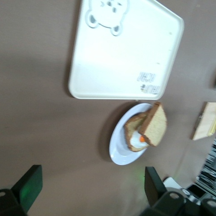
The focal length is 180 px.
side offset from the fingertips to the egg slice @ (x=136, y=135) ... 10.9 cm right
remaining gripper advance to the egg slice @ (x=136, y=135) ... 38.9 cm
